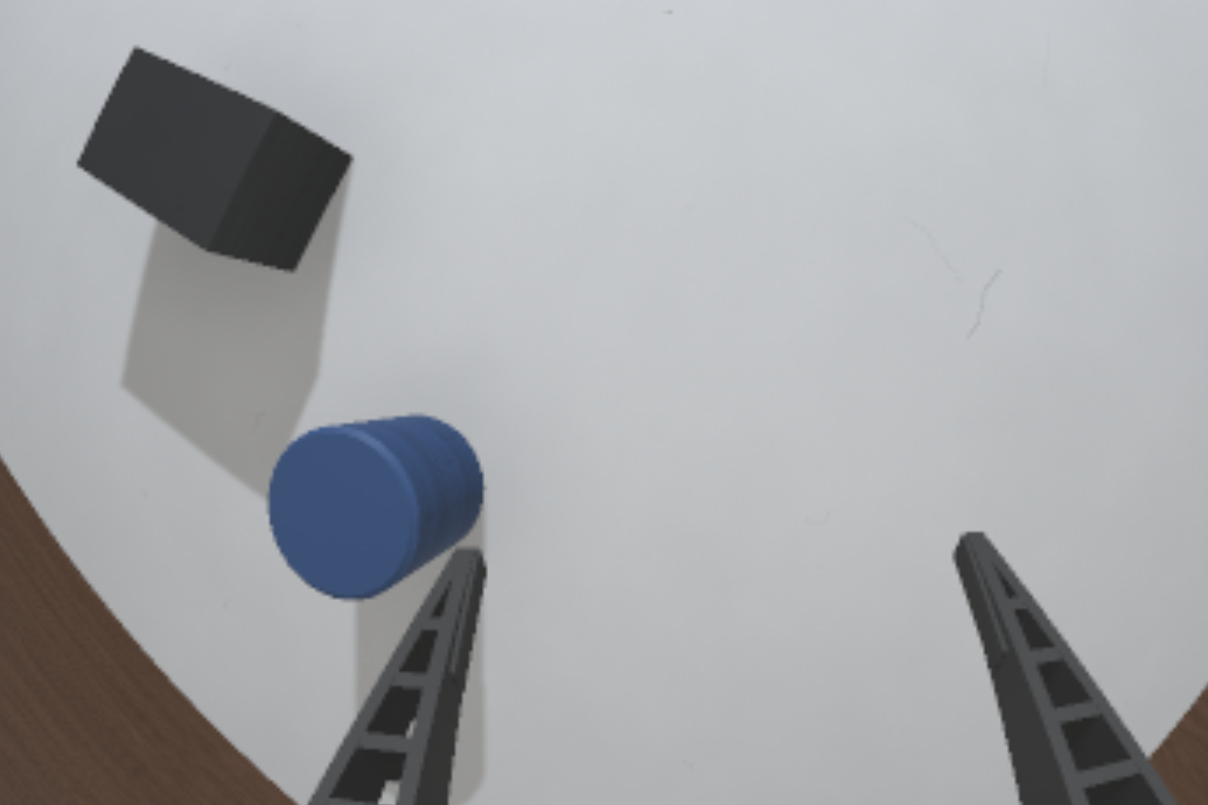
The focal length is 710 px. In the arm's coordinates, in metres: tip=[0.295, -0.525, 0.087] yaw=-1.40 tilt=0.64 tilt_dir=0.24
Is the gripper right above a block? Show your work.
Block: pixel (211, 162)
Where the gripper would land if lowered straight down: (719, 500)
Error right in the picture ≈ -0.124 m
Error up in the picture ≈ 0.090 m
Picture right, in the arm's axes = (cos(yaw), sin(yaw)) = (cos(-1.40), sin(-1.40)) = (0.170, -0.985)
Picture up, in the arm's axes = (-sin(yaw), cos(yaw)) = (0.985, 0.170)
Move = error right × picture right + error up × picture up = -0.124 × (0.170, -0.985) + 0.090 × (0.985, 0.170) = (0.068, 0.137) m
Target = tip + move = (0.295, -0.525) + (0.068, 0.137) = (0.363, -0.388) m
Length of the move = √(0.068² + 0.137²) = 0.153 m
Lined up (within 0.02 m)? 0.153 ≥ 0.02, so no
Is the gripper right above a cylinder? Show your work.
Cylinder: pixel (372, 502)
Where the gripper would land if lowered straight down: (719, 500)
Error right in the picture ≈ -0.074 m
Error up in the picture ≈ 0.008 m
Picture right, in the arm's axes = (cos(yaw), sin(yaw)) = (cos(-1.40), sin(-1.40)) = (0.170, -0.985)
Picture up, in the arm's axes = (-sin(yaw), cos(yaw)) = (0.985, 0.170)
Move = error right × picture right + error up × picture up = -0.074 × (0.170, -0.985) + 0.008 × (0.985, 0.170) = (-0.005, 0.074) m
Target = tip + move = (0.295, -0.525) + (-0.005, 0.074) = (0.290, -0.451) m
Length of the move = √((-0.005)² + 0.074²) = 0.074 m
Lined up (within 0.02 m)? 0.074 ≥ 0.02, so no
